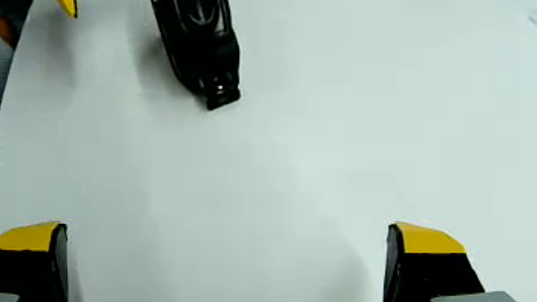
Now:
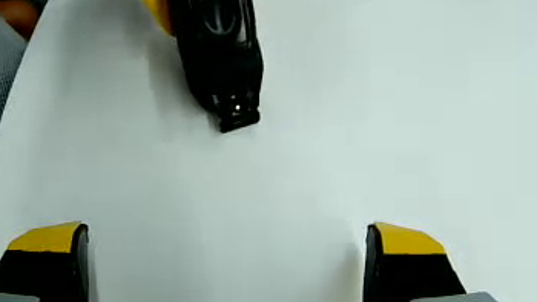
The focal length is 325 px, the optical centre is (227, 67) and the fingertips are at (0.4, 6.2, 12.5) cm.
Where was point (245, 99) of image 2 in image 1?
[226, 79]
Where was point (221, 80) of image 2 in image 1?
[204, 65]
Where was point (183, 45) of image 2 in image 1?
[167, 37]
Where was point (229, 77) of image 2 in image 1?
[211, 62]
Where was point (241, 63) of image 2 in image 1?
[221, 48]
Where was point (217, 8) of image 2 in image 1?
[198, 2]
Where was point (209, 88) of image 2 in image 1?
[194, 73]
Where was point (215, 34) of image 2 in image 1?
[198, 24]
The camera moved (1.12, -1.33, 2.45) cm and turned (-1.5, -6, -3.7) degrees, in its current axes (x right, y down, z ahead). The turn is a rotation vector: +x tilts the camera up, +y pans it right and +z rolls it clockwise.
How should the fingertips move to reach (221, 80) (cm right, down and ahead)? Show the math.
Match in image 1: (204, 65)
Lens distortion: small
Without the rotation = (204, 65) rotated by (1.5, 6, 3.7) degrees = (239, 56)
Parallax in y = 56 − 80 = -24 px
Pixels from centre = 56 − 67 = -11 px
Depth = (focal length × move down − pixels from centre × move ahead) ÷ parallax = (325 × (-1.33) − (-11) × 2.45) ÷ (-24) = (-432.25 − (-26.95)) ÷ (-24) = -405.3 ÷ (-24) = 16.9 cm
Right of the camera = (x − centre x) × depth ÷ focal length = (221 − 227) × 16.9 ÷ 325 = -0.3 cm
Down from the camera = (y − centre y) × depth ÷ focal length = (80 − 67) × 16.9 ÷ 325 = 0.7 cm
From the fingertips = (right, down, depth) − fingertips = (-0.3, 0.7, 16.9) − (0.4, 6.2, 12.5) = (-0.7, -5.5, 4.4) cm
Would the fingertips close on that exact spot? no
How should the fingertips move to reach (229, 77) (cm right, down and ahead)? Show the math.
Match in image 1: (211, 62)
Lens distortion: small
Without the rotation = (211, 62) rotated by (1.5, 6, 3.7) degrees = (246, 54)
Parallax in y = 54 − 77 = -23 px
Pixels from centre = 54 − 67 = -13 px
Depth = (focal length × move down − pixels from centre × move ahead) ÷ parallax = (325 × (-1.33) − (-13) × 2.45) ÷ (-23) = (-432.25 − (-31.85)) ÷ (-23) = -400.4 ÷ (-23) = 17.4 cm
Right of the camera = (x − centre x) × depth ÷ focal length = (229 − 227) × 17.4 ÷ 325 = 0.1 cm
Down from the camera = (y − centre y) × depth ÷ focal length = (77 − 67) × 17.4 ÷ 325 = 0.5 cm
From the fingertips = (right, down, depth) − fingertips = (0.1, 0.5, 17.4) − (0.4, 6.2, 12.5) = (-0.3, -5.7, 4.9) cm
Would the fingertips close on that exact spot? no
